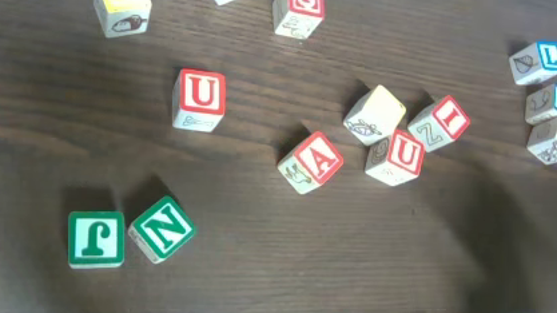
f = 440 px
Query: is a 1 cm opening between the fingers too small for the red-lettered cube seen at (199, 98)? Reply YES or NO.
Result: YES.
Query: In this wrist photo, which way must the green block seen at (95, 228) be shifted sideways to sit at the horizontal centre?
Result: right
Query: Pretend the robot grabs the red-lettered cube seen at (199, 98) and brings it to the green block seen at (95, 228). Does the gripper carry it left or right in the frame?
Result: left
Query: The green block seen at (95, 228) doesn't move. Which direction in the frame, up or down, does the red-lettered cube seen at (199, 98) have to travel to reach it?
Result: down
